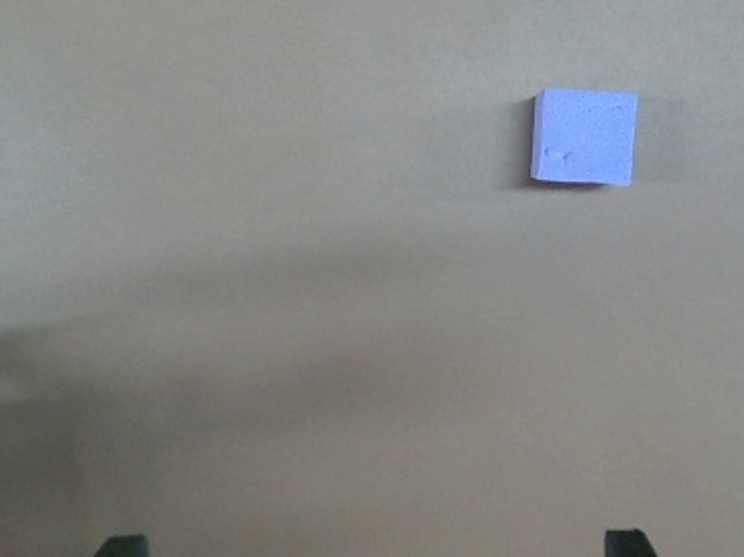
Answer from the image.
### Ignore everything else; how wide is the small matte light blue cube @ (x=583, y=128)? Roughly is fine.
approximately 6 cm

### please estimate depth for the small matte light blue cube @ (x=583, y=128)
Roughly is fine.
approximately 50 cm

